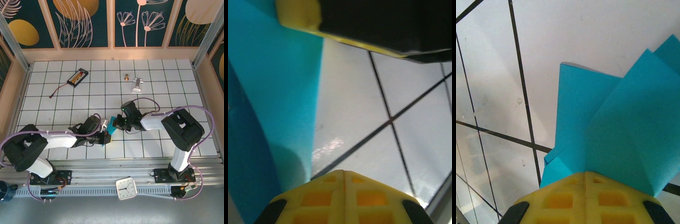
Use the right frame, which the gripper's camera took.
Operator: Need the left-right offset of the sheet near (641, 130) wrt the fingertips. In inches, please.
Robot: right by 0.7
